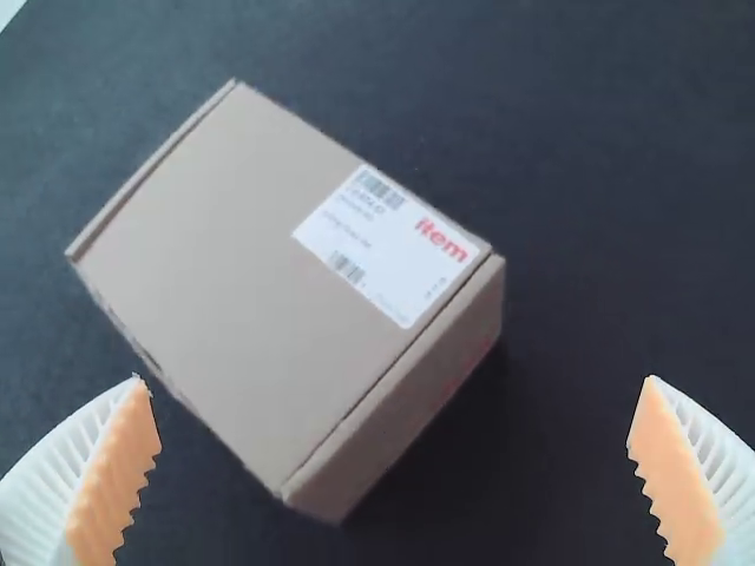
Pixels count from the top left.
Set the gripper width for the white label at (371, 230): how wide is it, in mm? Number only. 45
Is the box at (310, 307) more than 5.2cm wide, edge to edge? Yes.
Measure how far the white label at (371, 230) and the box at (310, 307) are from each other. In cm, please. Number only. 4.1
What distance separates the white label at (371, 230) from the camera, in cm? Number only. 27.1
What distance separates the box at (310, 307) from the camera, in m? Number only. 0.260
